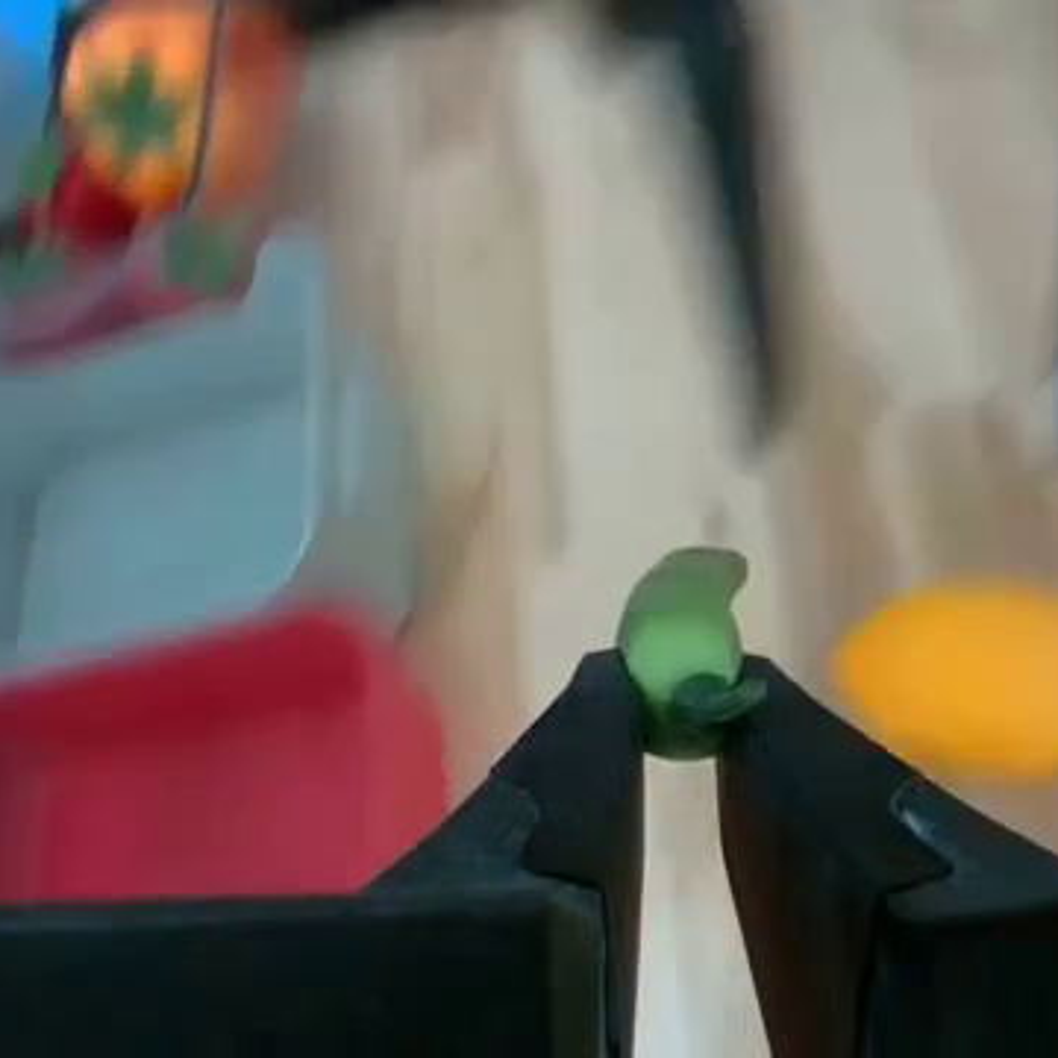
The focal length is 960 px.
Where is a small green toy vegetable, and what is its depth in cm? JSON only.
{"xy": [686, 648], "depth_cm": 9.9}
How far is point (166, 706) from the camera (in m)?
0.33
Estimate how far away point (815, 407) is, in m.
0.34
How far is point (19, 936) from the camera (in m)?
0.04
